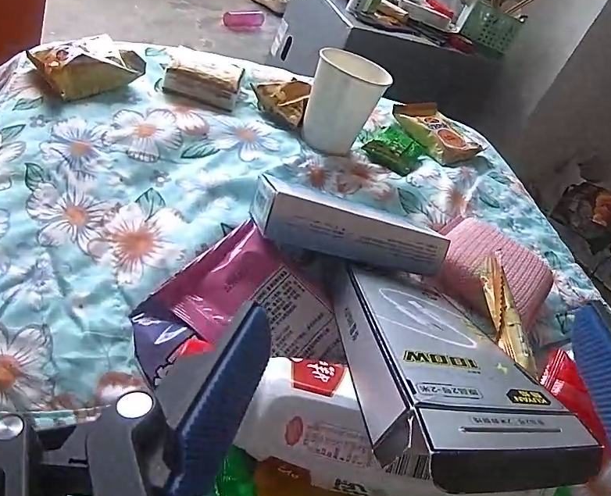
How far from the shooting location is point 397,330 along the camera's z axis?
0.233 meters

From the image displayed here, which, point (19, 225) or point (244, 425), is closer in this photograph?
point (244, 425)

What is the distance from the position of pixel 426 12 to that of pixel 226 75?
0.944 metres

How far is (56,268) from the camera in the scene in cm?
26.7

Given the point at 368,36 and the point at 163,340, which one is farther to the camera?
the point at 368,36

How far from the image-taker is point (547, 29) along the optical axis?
1228mm

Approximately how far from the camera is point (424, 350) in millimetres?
218

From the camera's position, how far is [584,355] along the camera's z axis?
0.103 meters

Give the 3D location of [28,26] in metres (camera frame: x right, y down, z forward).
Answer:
(-0.602, -0.415, 0.799)

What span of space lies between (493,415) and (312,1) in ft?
3.941

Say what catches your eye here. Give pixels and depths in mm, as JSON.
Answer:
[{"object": "flowery bed", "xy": [49, 211], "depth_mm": 294}]

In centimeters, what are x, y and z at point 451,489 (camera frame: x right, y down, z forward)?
(4.4, 8.3, 14.3)

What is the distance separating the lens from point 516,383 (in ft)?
0.664

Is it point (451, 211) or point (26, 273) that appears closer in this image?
point (26, 273)

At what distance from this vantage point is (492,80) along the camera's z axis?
4.290ft

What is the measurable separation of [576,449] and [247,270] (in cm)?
20.7

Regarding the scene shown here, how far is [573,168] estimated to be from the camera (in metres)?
1.538

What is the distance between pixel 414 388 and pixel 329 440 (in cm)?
4.8
